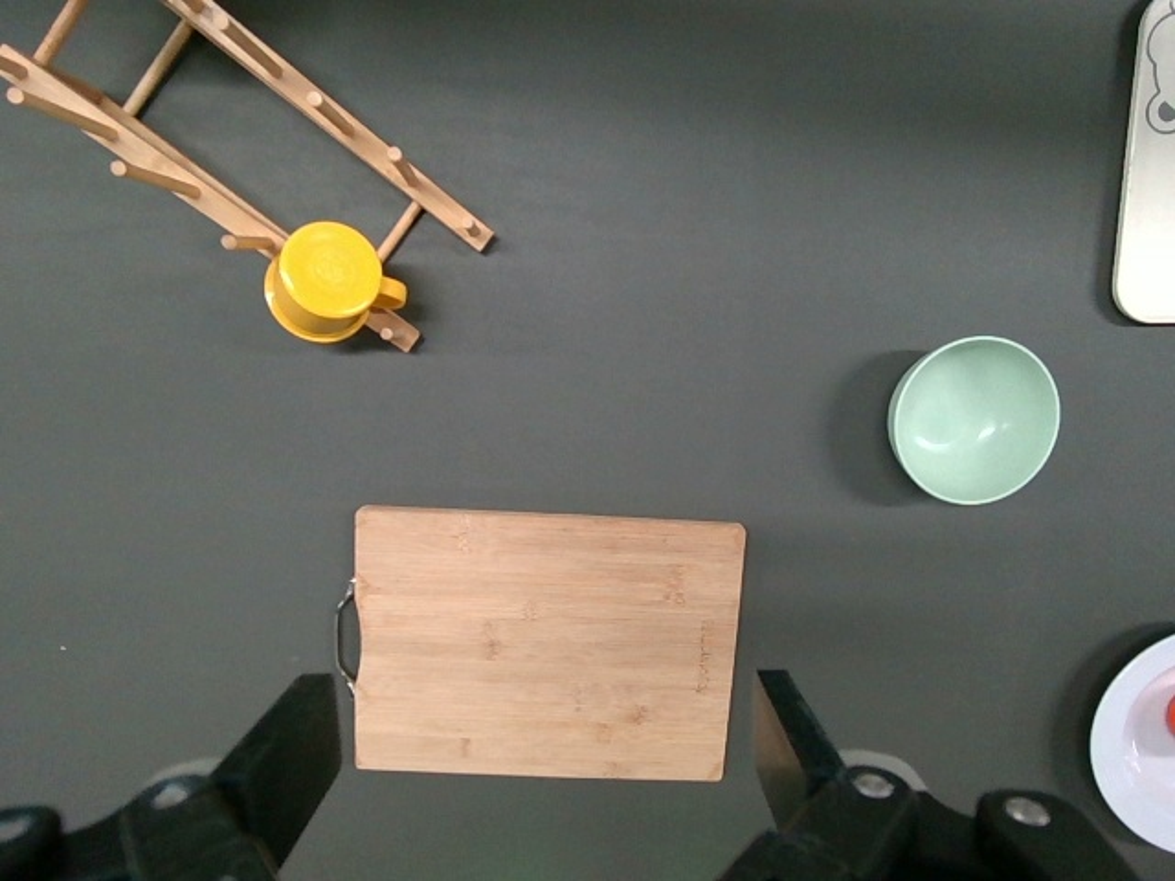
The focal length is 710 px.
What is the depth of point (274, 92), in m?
0.556
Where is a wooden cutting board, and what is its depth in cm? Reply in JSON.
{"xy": [540, 643], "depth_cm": 61.9}
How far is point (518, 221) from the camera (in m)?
0.578
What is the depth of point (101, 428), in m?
0.591
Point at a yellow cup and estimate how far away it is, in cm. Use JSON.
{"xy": [324, 283], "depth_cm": 47.6}
